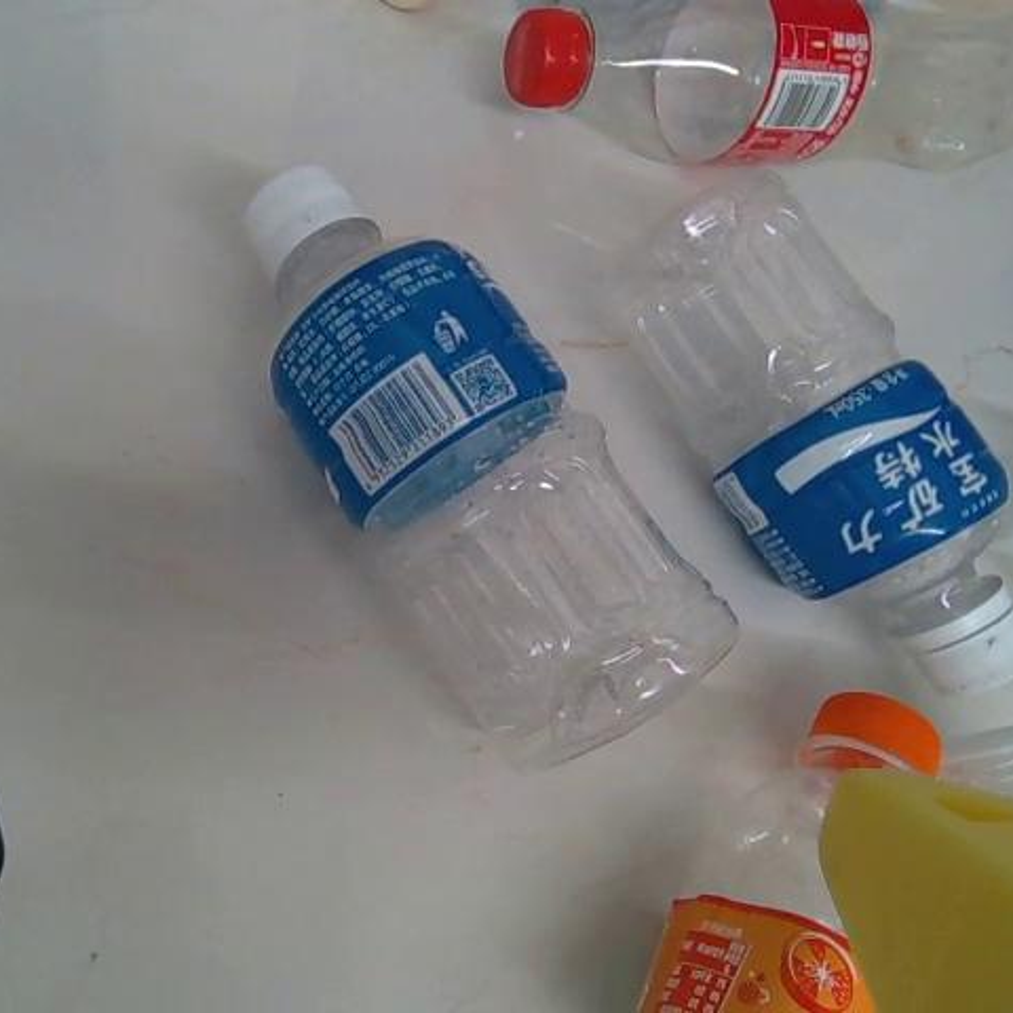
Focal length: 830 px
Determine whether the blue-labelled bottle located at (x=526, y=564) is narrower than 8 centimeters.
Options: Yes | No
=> Yes
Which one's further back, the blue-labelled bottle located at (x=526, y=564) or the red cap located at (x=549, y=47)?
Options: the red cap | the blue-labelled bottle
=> the red cap
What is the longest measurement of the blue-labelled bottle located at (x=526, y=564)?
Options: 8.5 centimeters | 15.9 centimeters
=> 15.9 centimeters
